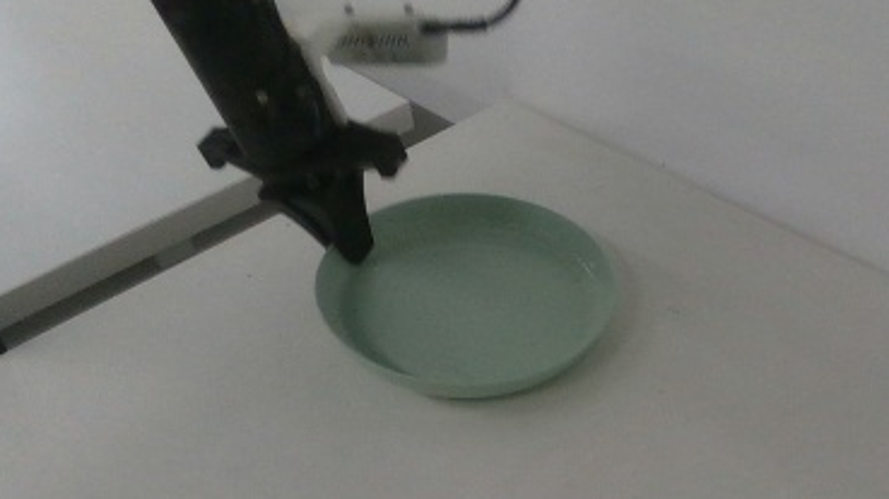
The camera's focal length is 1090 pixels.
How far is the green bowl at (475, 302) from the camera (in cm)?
67.4
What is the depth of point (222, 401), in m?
0.63
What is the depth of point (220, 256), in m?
0.74
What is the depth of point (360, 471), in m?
0.59
